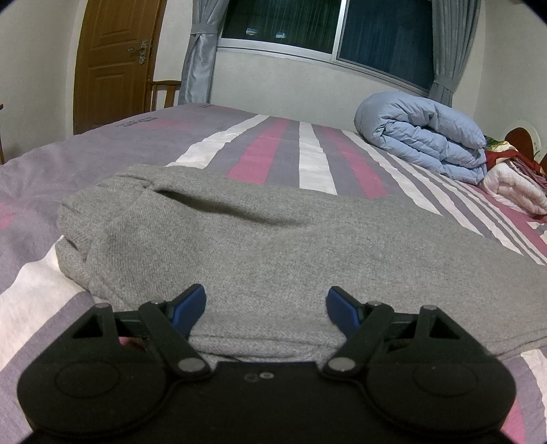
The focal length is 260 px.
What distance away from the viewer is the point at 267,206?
219 mm

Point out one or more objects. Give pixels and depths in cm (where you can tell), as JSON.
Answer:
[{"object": "folded light-blue duvet", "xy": [424, 136], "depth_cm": 77.4}, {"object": "wooden door", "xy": [113, 65], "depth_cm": 137.5}, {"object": "dark window", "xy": [325, 27]}, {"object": "bed", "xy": [267, 150], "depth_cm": 50.2}, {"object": "tied grey curtain", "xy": [198, 51], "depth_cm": 130.6}, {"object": "pale quilt", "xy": [513, 188]}]

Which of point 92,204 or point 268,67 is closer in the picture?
point 92,204

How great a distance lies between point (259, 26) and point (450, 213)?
1.772m

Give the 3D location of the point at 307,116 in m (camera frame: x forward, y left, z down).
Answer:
(1.614, -0.262, -0.809)

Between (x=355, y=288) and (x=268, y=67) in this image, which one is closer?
(x=355, y=288)

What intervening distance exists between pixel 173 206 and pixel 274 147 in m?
0.394

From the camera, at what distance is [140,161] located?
353 mm

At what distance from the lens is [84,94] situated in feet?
4.871

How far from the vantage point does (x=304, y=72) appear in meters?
1.478

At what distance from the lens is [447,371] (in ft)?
0.155

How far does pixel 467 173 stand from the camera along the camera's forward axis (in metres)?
0.790

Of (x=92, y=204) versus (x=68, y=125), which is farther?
(x=68, y=125)

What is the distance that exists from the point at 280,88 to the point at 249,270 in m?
1.701

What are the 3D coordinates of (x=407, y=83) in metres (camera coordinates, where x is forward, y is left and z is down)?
(1.471, -1.049, -1.138)

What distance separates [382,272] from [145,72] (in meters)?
2.007

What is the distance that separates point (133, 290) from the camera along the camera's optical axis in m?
0.134

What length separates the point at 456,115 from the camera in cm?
71.0
